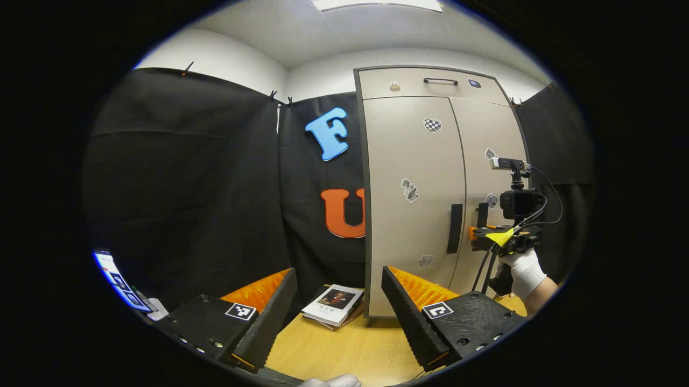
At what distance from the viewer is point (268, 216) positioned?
84.8 cm

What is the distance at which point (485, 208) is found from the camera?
1.055ft

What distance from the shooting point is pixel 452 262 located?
1.248ft

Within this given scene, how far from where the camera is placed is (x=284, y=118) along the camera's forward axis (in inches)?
36.44

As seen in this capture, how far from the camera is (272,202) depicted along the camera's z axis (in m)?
0.872

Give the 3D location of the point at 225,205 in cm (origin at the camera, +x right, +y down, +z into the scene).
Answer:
(-51.5, 4.3, 64.1)

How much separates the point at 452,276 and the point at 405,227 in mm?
249

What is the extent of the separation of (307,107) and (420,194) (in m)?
0.904

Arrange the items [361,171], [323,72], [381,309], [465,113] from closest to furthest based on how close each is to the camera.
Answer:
[465,113], [381,309], [361,171], [323,72]

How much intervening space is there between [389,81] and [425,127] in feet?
0.629

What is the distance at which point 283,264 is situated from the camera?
900mm

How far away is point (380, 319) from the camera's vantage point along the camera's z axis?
1.777ft

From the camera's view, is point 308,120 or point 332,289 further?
point 308,120

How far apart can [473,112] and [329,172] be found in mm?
731

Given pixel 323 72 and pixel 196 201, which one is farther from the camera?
pixel 323 72

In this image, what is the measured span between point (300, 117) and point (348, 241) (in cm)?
86.7

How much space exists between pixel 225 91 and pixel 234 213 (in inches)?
27.56

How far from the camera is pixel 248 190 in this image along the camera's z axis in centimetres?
74.6

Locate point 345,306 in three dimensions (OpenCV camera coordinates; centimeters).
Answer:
(1.4, 51.8, 57.9)

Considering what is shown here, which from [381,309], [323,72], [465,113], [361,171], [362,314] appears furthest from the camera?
[323,72]

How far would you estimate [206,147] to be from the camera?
54.7 centimetres

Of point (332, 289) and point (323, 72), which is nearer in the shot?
point (332, 289)

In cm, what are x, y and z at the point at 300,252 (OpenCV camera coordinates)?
(-25.1, 38.4, 96.4)
